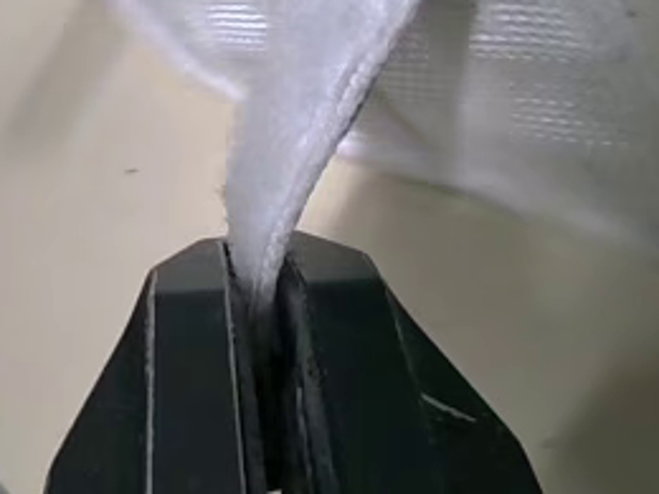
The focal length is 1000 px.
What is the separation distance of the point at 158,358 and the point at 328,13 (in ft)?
0.10

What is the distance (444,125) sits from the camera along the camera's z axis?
120 millimetres

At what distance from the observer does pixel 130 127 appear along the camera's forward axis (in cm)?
16.9

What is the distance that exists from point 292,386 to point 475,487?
0.02 metres

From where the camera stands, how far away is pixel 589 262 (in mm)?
125

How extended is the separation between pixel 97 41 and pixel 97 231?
1.56 inches

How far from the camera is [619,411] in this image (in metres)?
0.12

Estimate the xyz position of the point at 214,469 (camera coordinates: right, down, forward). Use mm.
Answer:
(-8, 15, 66)

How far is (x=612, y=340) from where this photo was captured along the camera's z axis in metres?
0.12

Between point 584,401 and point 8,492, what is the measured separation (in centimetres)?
9.1

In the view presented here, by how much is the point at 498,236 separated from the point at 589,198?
0.056 feet

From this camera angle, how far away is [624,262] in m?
0.12

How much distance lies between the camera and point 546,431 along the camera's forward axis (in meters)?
0.12

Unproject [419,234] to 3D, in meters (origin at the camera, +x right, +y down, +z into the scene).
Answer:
(0.012, -0.002, 0.138)

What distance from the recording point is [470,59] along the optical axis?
0.10 m

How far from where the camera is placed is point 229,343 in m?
0.08

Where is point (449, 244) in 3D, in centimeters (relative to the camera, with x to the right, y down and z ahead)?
(1.5, 0.0, 13.5)
